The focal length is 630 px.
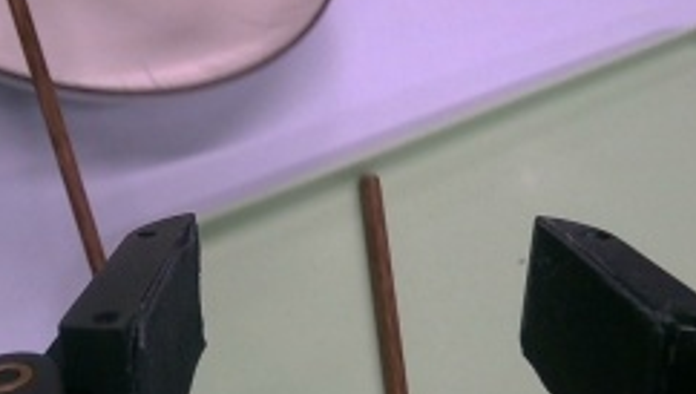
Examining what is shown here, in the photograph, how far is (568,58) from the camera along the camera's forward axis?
1.072ft

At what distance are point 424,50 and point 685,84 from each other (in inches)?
6.21

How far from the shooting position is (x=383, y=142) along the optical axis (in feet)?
0.795

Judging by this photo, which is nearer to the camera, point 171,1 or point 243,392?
point 243,392

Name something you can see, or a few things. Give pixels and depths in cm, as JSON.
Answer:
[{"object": "leaning chopstick", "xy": [38, 81], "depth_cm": 17.2}, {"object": "tray chopstick", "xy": [389, 340], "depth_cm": 21.3}]

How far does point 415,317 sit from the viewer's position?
0.223 meters

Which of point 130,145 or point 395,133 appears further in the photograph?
point 395,133

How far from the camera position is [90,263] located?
0.602 ft

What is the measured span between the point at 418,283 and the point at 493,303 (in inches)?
1.27

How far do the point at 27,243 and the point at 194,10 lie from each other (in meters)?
0.106

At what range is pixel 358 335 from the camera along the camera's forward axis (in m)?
0.211

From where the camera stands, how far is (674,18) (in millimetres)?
380

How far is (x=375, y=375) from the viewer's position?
20.7cm

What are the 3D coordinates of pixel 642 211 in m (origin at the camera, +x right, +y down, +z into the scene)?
(0.134, 0.007, 0.296)

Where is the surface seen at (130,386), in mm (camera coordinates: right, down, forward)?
(-25, 22, 70)

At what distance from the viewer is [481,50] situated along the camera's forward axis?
305 millimetres

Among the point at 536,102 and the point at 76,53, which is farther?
the point at 536,102

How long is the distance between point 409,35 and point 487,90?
43 millimetres
